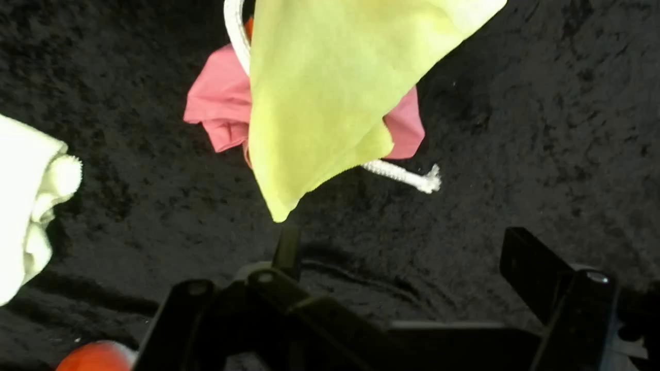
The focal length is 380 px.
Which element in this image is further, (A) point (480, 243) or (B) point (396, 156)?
(A) point (480, 243)

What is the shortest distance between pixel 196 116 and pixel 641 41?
45.1 centimetres

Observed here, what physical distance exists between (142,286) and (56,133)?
0.554 feet

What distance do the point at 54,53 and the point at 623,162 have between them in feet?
1.910

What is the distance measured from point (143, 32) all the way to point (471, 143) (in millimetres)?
333

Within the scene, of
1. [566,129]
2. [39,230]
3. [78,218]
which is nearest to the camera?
[39,230]

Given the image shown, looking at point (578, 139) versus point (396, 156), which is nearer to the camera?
point (396, 156)

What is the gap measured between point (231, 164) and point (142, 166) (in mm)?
84

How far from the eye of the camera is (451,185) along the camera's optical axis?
16.10 inches

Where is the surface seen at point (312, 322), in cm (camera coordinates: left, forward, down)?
(0.5, 8.7, 3.1)

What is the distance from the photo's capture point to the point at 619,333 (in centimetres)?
11.3

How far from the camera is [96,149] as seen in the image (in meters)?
0.357

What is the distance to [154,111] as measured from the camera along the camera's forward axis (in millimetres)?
353

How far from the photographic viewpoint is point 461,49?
37.4cm

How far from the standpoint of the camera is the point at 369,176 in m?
0.395

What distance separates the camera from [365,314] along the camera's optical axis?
1.432 ft

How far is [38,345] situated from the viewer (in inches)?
15.57

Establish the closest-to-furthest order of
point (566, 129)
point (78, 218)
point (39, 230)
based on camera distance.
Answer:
point (39, 230), point (78, 218), point (566, 129)

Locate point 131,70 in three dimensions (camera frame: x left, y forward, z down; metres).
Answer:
(0.182, 0.343, -0.106)

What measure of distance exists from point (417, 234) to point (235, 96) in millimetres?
240

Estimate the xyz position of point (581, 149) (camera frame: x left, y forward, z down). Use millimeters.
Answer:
(-272, 413, -42)

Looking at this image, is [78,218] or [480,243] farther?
[480,243]

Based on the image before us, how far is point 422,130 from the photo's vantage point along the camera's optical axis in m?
0.359
